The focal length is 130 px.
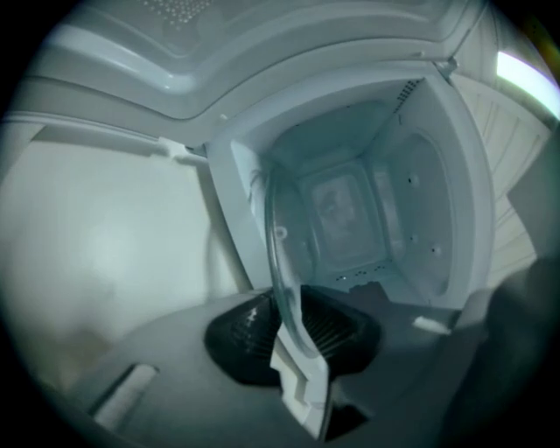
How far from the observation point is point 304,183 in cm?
32.6

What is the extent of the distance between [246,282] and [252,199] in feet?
0.30

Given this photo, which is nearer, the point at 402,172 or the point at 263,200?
the point at 263,200

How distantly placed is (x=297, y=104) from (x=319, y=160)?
210 millimetres

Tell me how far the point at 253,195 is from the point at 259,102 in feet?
0.23

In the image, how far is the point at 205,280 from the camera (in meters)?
0.09

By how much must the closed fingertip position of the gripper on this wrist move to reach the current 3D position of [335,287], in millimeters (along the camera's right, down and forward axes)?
(115, 108, 178)

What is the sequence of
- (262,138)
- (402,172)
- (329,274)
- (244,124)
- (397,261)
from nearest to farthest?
(244,124)
(262,138)
(402,172)
(397,261)
(329,274)

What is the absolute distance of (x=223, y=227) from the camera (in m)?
0.13

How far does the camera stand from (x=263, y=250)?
10.6 centimetres

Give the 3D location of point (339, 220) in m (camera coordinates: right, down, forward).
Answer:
(0.142, -0.003, 0.325)

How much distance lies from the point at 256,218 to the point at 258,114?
8.0 cm

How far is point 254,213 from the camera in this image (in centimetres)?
10.1

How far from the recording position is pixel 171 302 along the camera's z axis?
0.206 feet

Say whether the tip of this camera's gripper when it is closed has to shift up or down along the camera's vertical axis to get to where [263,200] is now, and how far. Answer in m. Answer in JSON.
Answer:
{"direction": "up", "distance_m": 0.074}

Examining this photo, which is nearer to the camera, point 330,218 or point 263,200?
point 263,200

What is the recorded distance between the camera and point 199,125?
71 mm

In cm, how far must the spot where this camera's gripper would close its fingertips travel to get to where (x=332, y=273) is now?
27.2

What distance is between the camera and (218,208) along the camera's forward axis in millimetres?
127

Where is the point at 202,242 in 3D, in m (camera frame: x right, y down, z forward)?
(-0.071, 0.019, 0.102)

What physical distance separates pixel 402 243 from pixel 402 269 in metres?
0.06

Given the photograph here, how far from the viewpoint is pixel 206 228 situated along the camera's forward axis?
0.357ft

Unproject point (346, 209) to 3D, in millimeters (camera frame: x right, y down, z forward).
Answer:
(155, -29, 316)

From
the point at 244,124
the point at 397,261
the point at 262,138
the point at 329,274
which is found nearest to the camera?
the point at 244,124

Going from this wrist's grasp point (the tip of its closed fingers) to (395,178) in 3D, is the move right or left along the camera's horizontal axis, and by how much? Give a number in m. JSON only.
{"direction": "right", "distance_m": 0.197}

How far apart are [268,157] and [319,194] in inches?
8.09

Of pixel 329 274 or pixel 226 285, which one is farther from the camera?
pixel 329 274
